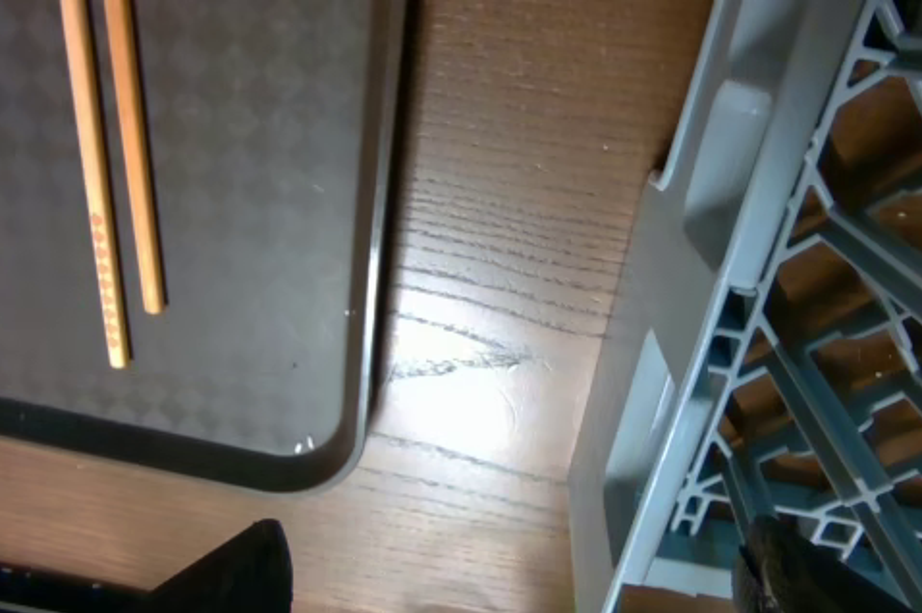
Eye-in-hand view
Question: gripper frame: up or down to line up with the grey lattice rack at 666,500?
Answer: down

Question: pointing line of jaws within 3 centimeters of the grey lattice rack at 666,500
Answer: no

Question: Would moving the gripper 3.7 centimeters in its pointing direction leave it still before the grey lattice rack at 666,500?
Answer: yes

